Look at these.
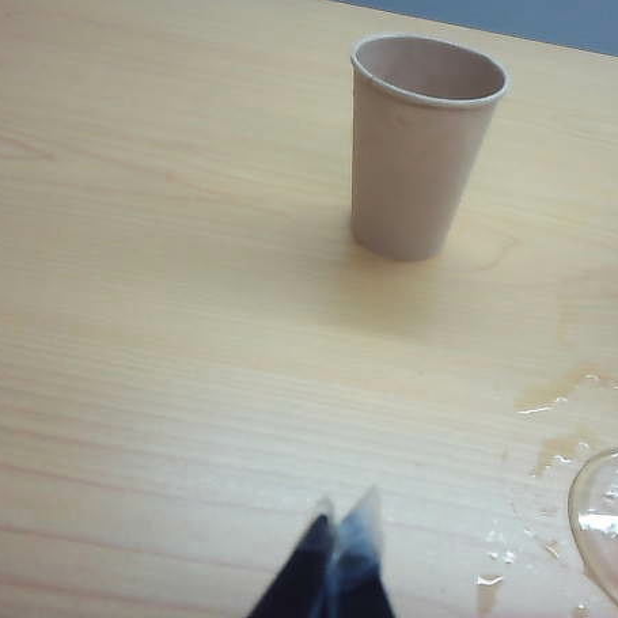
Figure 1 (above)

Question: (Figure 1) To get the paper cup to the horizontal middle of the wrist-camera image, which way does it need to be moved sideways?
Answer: left

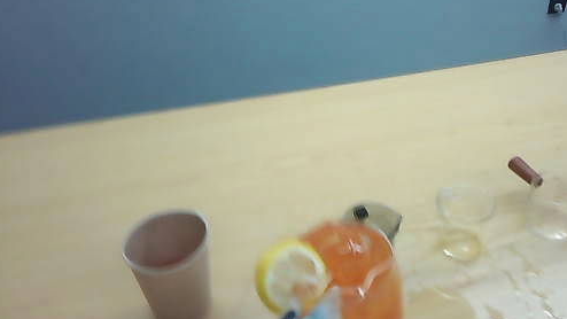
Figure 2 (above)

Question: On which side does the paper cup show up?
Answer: left

